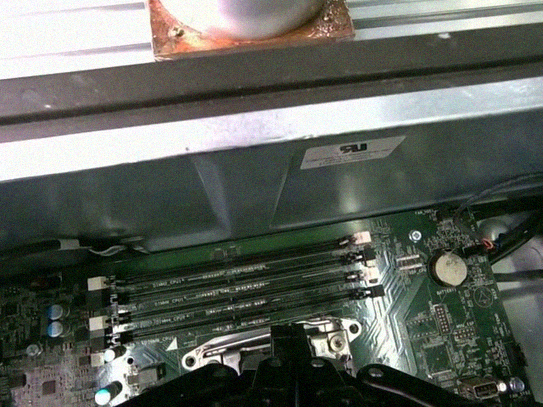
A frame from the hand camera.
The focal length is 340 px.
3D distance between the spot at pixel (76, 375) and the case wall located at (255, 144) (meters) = 0.187
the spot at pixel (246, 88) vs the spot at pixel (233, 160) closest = spot at pixel (246, 88)
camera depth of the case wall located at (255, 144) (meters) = 0.059
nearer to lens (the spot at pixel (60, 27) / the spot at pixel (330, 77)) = spot at pixel (330, 77)
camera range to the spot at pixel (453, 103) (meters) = 0.064
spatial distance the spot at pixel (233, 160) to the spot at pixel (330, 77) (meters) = 0.041
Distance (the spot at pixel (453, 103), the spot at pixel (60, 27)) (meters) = 0.300
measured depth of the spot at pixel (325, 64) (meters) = 0.062
